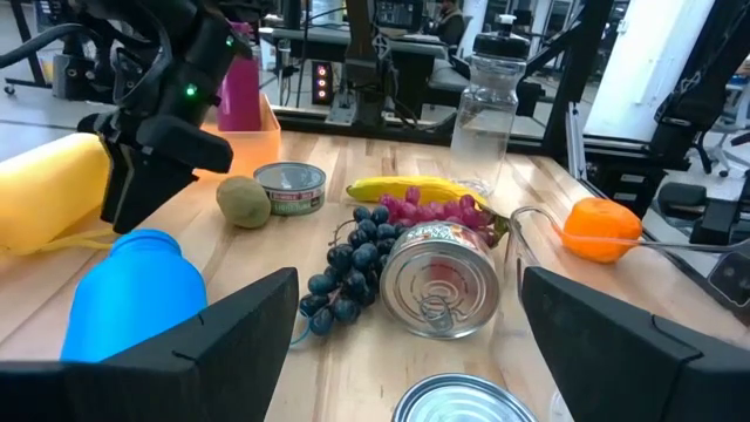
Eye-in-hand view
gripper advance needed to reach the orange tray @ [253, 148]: 39.2cm
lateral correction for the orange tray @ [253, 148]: Left
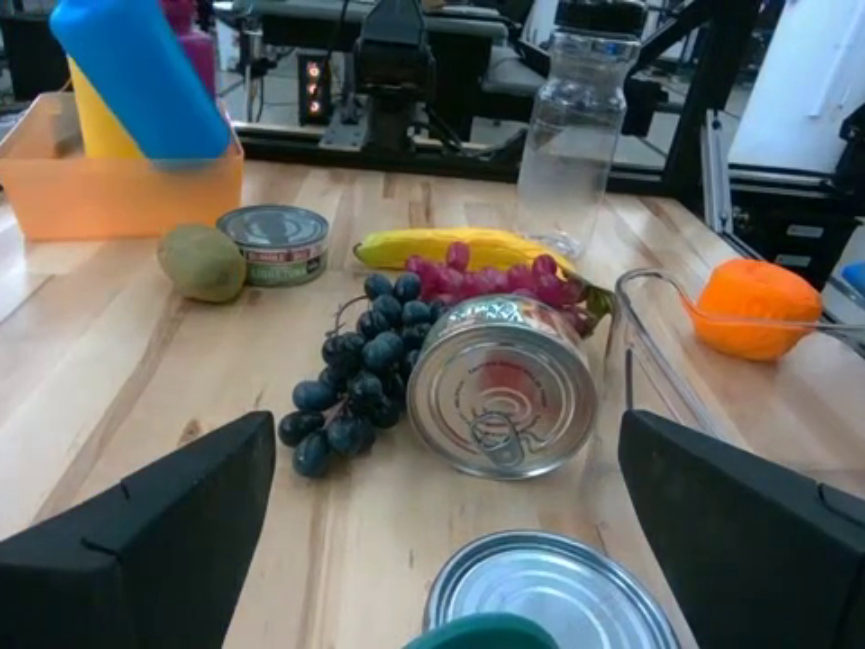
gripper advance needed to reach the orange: 27.1cm
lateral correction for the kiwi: Left
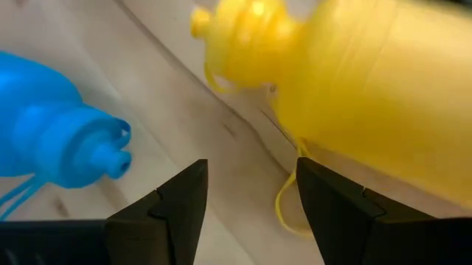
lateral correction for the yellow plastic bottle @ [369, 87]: Right
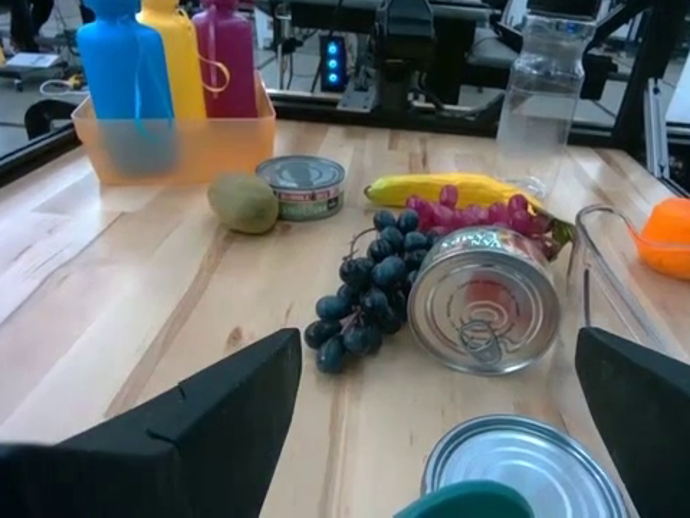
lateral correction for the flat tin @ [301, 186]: Left
